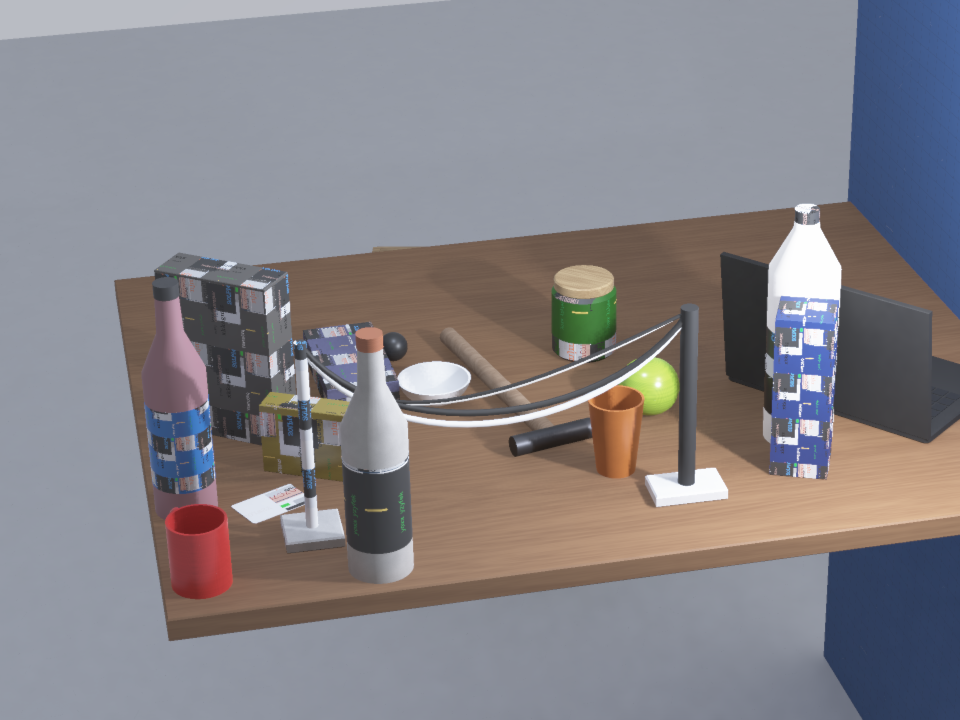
Estimate the distance from the camera to the jar @ (583, 312). Use centimeters. Answer in a sentence. Answer: The jar @ (583, 312) has a depth from the camera of 303 cm.
State how much farther from the camera the spot at pixel (589, 347) is than the spot at pixel (199, 567). Use centimeters. Answer in a sentence. Answer: With the spot at pixel (199, 567) set to zero depth, the spot at pixel (589, 347) sits at 51 cm.
How far do you reckon the spot at pixel (144, 367) is from the jar @ (583, 312), in centimeters? Answer in a sentence. Answer: The 3D distance between the spot at pixel (144, 367) and the jar @ (583, 312) comes to 65 cm.
i need the depth for the hammer @ (539, 427)
Use centimeters. Answer in a sentence. Answer: The distance between the camera and the hammer @ (539, 427) comes out to 287 cm.
